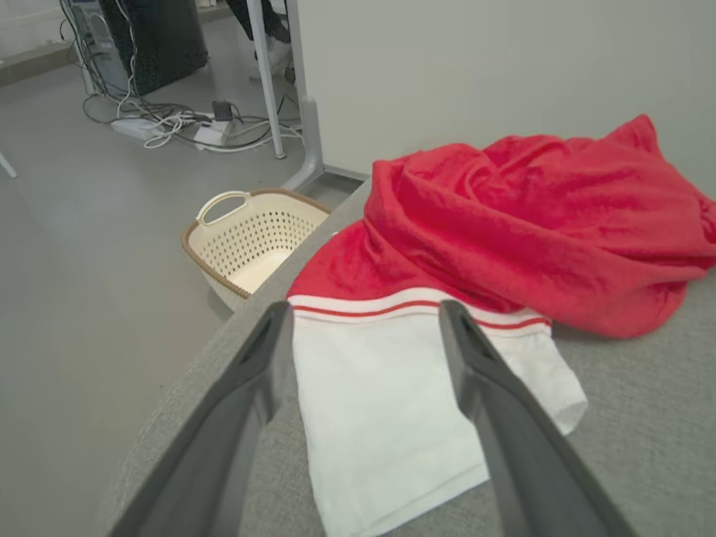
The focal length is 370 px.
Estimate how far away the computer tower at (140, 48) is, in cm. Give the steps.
Physical span ≈ 54.0 cm
Edges: (82, 48), (205, 48)
Span in pixels = 205 - 82 = 123 px
Distance from the camera = focal length * physical span / span in pixels = 370 * 54.0 / 123 = 162.4 cm
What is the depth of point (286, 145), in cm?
120.2
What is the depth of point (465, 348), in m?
0.085
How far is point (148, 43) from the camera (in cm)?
147.5
